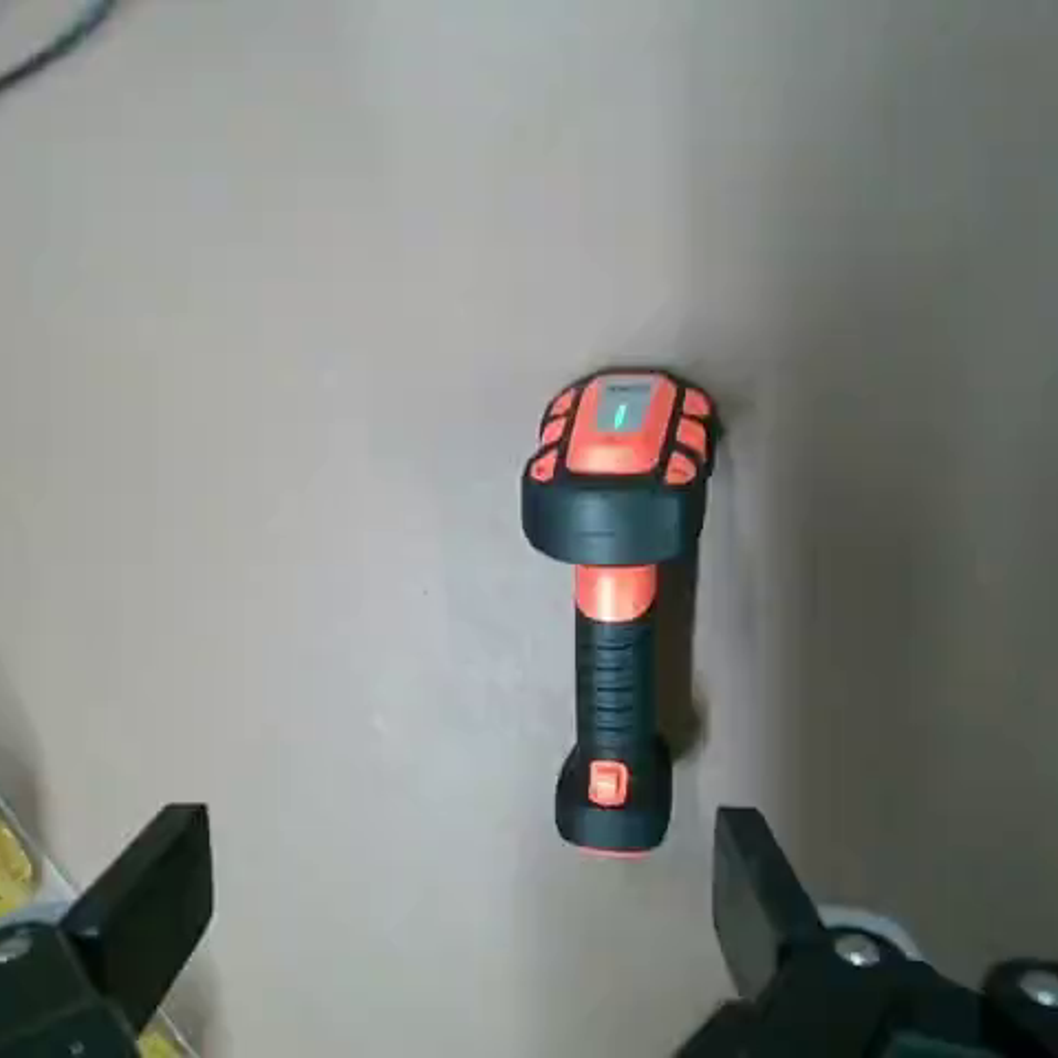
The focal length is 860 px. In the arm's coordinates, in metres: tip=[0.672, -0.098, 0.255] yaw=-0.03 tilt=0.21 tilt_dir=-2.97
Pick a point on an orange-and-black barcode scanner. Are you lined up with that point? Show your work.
Orange-and-black barcode scanner: pixel (616, 596)
Where the gripper would land: (594, 593)
Error right in the image ≈ 0.008 m
Error up in the image ≈ -0.001 m
Image right, in the arm's axes = (cos(yaw), sin(yaw)) = (cos(-0.03), sin(-0.03)) = (1.000, -0.030)
Image up, in the arm's axes = (-sin(yaw), cos(yaw)) = (0.030, 1.000)
Move = error right · image right + error up · image up = 0.008 · (1.000, -0.030) + (-0.001) · (0.030, 1.000) = (0.008, -0.001) m
Target = tip + move = (0.672, -0.098) + (0.008, -0.001) = (0.680, -0.099) m
Distance to move = √(0.008² + (-0.001)²) = 0.008 m
Lined up (within 0.02 m)? 0.008 < 0.02, so yes
